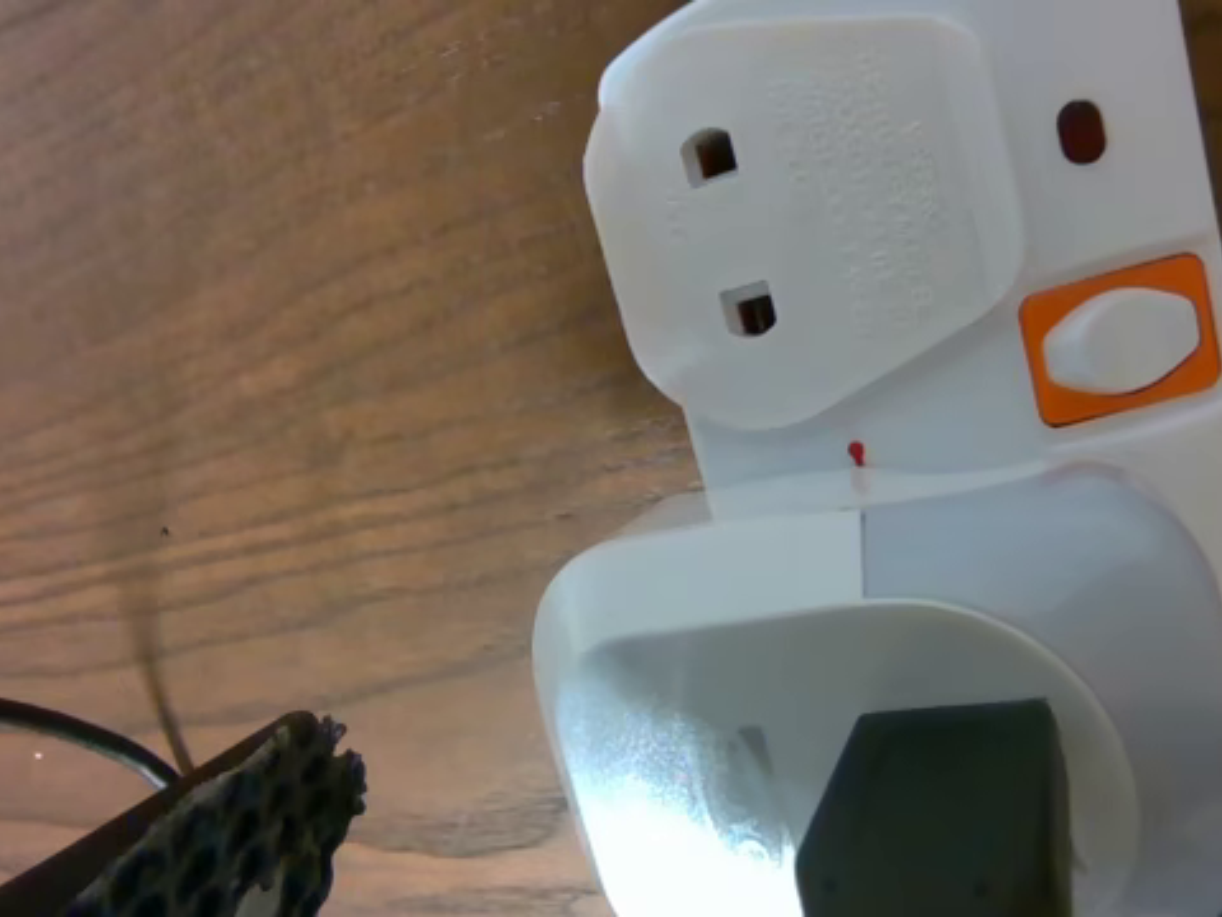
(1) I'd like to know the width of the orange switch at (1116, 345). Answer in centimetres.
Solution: Around 2.1 cm, I'd say.
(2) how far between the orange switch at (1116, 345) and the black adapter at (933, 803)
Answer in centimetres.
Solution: I get 6.0 cm.
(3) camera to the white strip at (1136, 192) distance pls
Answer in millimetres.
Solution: Maybe 90 mm.
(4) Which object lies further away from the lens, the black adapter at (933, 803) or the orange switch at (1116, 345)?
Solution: That would be the orange switch.
